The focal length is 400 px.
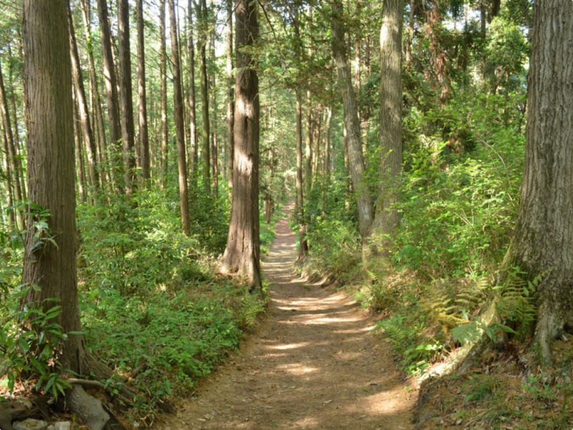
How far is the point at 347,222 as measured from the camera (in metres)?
17.0

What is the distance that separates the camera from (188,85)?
26.6 metres

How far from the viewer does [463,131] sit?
12367 millimetres

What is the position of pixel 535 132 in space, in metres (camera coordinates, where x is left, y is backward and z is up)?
(-2.81, -4.52, 0.92)

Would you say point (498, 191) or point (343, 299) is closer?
point (498, 191)

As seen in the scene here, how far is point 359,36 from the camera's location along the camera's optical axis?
10.1m

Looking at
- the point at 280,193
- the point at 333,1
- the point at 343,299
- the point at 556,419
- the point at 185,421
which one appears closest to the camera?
the point at 556,419

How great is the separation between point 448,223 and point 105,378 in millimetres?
5482

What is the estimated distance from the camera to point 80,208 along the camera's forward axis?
25.2ft

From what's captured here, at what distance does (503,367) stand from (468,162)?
3.55 meters

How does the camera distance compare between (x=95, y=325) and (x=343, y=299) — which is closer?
(x=95, y=325)

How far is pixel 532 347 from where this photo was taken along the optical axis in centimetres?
425

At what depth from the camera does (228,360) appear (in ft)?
22.3

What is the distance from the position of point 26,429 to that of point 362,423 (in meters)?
3.49

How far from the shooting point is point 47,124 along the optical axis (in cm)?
383

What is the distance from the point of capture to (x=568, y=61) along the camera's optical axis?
428cm

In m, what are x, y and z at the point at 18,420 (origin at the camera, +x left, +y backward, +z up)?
(2.21, -3.31, -1.70)

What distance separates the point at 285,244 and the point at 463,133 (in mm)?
23239

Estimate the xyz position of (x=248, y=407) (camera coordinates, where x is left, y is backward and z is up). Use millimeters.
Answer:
(513, -5383, -2585)

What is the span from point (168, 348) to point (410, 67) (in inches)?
521

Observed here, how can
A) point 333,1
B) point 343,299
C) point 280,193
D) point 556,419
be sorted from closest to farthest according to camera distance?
point 556,419 → point 333,1 → point 343,299 → point 280,193

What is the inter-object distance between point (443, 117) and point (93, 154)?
27.5 feet

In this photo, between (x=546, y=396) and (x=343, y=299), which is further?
(x=343, y=299)
